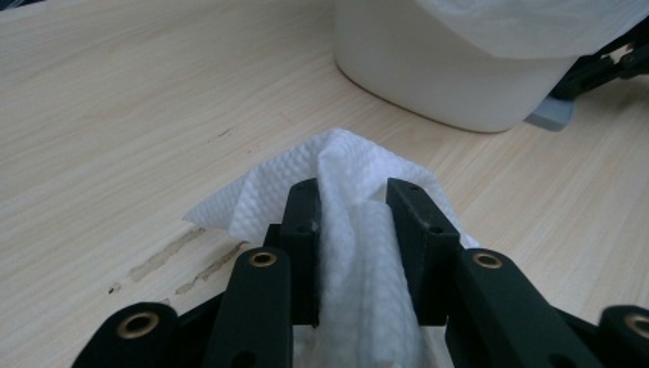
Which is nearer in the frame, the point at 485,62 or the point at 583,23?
the point at 583,23

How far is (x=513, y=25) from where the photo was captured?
0.168 m

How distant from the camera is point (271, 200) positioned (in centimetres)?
14.2

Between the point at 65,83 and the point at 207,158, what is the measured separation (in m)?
0.140

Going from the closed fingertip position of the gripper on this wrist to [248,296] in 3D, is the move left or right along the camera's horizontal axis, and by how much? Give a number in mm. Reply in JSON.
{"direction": "left", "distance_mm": 23}

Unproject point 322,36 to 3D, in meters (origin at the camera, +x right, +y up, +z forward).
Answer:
(-0.002, 0.146, 0.326)

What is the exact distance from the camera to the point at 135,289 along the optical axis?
0.171 m

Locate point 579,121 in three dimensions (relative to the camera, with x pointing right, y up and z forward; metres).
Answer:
(0.221, 0.054, 0.286)

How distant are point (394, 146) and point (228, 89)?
5.48 inches

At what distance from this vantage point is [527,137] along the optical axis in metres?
0.268

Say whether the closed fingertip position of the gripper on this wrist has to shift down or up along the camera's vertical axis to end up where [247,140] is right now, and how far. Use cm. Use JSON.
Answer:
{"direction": "up", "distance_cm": 3.9}

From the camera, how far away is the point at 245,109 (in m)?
0.256

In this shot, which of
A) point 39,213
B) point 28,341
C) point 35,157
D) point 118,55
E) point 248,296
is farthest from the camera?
point 118,55

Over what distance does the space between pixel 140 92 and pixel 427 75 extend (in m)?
0.219

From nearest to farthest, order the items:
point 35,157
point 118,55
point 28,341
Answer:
1. point 28,341
2. point 35,157
3. point 118,55

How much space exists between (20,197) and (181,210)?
95 mm

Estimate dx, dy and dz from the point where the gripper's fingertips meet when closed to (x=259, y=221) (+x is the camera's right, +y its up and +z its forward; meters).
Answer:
(-0.038, -0.009, 0.032)

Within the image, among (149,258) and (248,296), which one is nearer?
(248,296)

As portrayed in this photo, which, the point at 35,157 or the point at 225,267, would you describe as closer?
the point at 225,267

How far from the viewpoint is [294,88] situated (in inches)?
10.87

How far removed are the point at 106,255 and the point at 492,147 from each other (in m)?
0.269

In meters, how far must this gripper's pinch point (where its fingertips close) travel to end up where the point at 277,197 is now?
0.039

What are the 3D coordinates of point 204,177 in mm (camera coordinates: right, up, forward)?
(-78, 5, 216)

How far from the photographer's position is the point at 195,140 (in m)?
0.233

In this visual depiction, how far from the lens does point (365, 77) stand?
27.1 cm

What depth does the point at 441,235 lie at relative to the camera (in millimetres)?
74

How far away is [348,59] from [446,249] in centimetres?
23.1
